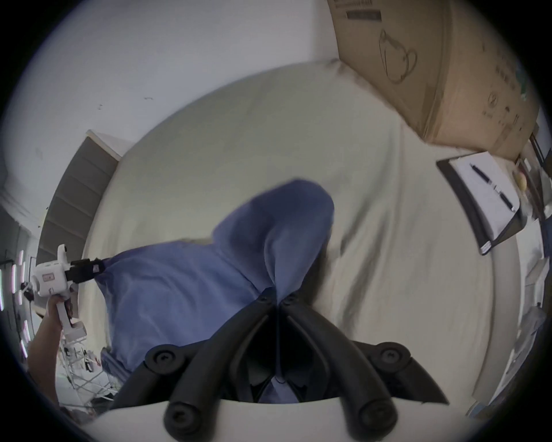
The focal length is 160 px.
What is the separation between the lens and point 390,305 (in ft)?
0.45

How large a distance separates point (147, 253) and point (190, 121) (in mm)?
474

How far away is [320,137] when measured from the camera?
252 mm

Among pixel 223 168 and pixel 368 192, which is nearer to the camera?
pixel 368 192

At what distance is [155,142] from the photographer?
51.7 centimetres

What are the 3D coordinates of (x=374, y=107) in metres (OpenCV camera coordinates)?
(0.215, -0.247, 0.257)

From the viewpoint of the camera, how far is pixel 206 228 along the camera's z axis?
244 millimetres

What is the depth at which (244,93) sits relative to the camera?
16.77 inches

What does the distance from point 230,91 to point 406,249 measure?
0.70 m

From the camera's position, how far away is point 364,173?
8.06 inches

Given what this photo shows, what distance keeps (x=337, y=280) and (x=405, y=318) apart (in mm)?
100

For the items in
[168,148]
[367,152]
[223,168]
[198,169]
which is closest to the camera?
[367,152]

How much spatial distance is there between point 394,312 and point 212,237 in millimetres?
259

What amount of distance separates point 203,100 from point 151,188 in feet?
1.55

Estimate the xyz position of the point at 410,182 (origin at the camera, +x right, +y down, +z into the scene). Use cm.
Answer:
(19.5, -5.6, 18.0)

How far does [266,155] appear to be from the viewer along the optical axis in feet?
0.88

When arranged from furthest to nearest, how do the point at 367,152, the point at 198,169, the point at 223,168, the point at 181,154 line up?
the point at 181,154
the point at 198,169
the point at 223,168
the point at 367,152

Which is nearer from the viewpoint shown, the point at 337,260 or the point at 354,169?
the point at 337,260

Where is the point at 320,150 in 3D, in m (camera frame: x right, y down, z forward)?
(0.071, -0.112, 0.240)

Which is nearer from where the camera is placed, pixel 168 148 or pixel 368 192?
pixel 368 192

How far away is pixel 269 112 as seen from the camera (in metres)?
0.33

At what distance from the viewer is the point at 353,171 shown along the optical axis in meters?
0.21

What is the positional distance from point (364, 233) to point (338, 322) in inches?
4.20
